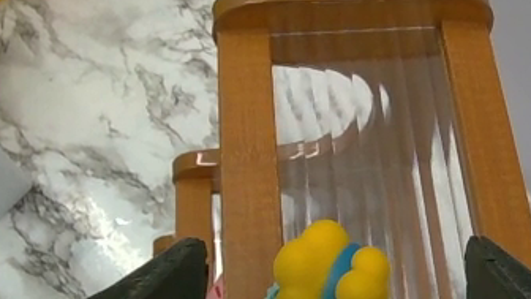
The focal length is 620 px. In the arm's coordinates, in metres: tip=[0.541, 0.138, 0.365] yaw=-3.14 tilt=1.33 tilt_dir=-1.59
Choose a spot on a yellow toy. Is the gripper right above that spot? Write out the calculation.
Yellow toy: pixel (329, 296)
Where the gripper would land: (334, 252)
Gap right in the image ≈ -0.001 m
Gap up in the image ≈ -0.010 m
Image right, in the arm's axes = (cos(yaw), sin(yaw)) = (cos(-3.14), sin(-3.14)) = (-1.000, -0.002)
Image up, in the arm's axes = (-sin(yaw), cos(yaw)) = (0.002, -1.000)
Move = gap right × image right + gap up × image up = -0.001 × (-1.000, -0.002) + (-0.010) × (0.002, -1.000) = (0.001, 0.010) m
New position = tip + move = (0.541, 0.138) + (0.001, 0.010) = (0.542, 0.148) m
Distance to move = √(0.001² + 0.010²) = 0.010 m
Lined up (within 0.02 m)? 0.010 < 0.02, so yes
